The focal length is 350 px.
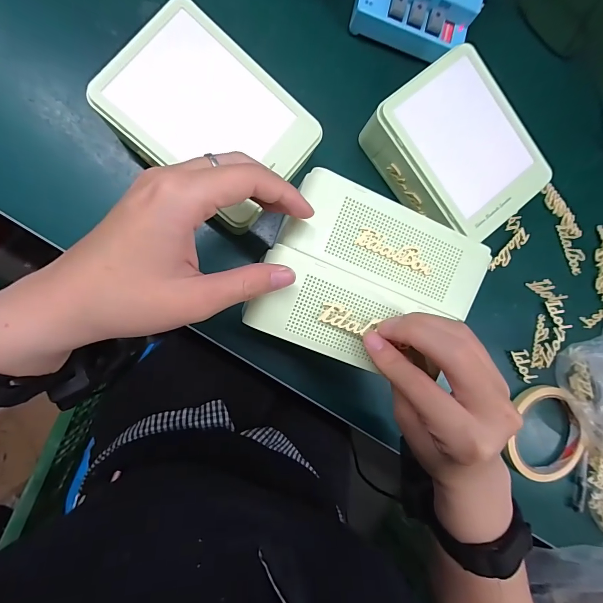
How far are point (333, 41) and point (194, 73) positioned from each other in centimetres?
14.8

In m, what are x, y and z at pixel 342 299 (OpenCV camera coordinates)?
(0.026, -0.001, 0.218)

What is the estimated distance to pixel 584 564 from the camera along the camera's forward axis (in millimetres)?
361

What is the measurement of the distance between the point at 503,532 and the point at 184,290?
0.834 ft

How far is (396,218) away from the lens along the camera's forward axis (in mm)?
224

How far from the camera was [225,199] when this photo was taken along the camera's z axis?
16.4 cm

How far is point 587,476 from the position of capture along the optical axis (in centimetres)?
37.9

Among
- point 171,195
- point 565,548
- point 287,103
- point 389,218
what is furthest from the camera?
point 565,548

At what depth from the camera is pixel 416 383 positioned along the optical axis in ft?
0.602

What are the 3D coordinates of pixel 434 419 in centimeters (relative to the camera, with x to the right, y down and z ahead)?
(6.7, 6.0, 17.7)

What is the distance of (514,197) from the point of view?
0.975ft

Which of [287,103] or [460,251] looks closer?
[460,251]

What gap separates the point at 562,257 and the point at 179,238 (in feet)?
1.281

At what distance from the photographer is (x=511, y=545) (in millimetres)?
228

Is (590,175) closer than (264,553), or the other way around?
(264,553)

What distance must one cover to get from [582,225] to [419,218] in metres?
0.255

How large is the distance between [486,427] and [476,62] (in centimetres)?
28.8

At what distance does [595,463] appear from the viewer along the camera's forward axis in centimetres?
37.0

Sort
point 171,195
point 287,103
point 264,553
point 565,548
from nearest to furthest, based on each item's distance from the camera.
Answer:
1. point 171,195
2. point 264,553
3. point 287,103
4. point 565,548

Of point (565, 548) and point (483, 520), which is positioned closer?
point (483, 520)

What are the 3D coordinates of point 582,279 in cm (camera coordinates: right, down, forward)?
(29.7, -2.4, 37.1)

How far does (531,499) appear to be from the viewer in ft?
1.277

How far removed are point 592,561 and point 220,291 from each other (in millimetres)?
466
